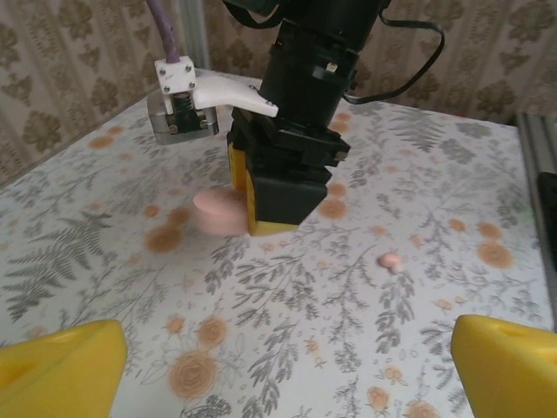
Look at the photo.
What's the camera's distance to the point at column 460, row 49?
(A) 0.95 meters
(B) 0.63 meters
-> B
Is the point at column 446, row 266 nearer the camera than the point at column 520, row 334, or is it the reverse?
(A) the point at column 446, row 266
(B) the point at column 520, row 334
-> B
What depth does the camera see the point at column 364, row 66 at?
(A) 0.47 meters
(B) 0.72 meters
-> B
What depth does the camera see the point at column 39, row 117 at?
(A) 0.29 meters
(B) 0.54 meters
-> B
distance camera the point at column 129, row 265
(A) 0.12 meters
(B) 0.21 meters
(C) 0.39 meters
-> C
